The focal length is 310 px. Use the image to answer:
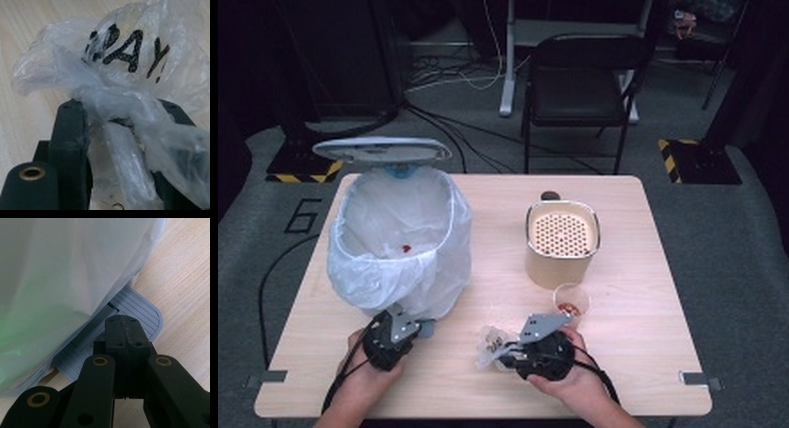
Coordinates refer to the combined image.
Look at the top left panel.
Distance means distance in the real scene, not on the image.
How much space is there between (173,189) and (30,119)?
4.40 inches

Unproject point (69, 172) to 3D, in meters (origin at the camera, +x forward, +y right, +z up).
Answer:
(0.075, -0.009, -0.016)

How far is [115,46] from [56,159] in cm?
5.5

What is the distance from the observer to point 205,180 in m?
0.070

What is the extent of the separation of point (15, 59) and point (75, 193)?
135mm

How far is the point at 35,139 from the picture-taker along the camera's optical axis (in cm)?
16.4

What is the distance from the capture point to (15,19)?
0.208 metres

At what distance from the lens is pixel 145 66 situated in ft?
0.364

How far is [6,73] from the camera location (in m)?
0.185

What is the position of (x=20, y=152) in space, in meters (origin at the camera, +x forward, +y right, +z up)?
(0.161, -0.044, -0.025)

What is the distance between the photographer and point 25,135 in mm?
165

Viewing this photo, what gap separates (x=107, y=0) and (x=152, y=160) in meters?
0.160

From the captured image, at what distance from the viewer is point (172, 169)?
7.4 centimetres

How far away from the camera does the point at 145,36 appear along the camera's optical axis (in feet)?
0.375
